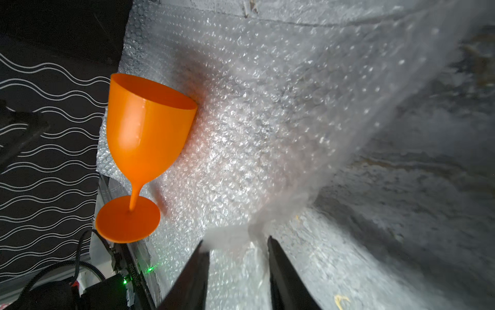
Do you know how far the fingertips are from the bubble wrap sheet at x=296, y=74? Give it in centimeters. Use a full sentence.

Distance from the claw tips to the bubble wrap sheet at x=296, y=74 is estimated at 11.4 centimetres.

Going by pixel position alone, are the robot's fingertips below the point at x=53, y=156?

Yes.

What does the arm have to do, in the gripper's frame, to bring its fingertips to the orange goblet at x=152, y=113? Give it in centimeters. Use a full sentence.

The fingertips will meet the orange goblet at x=152, y=113 after a gripper-frame move of 7.9 centimetres to the left, 4.9 centimetres up and 8.6 centimetres forward.

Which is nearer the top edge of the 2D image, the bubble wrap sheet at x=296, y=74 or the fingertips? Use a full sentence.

The bubble wrap sheet at x=296, y=74 is nearer the top of the 2D image than the fingertips.

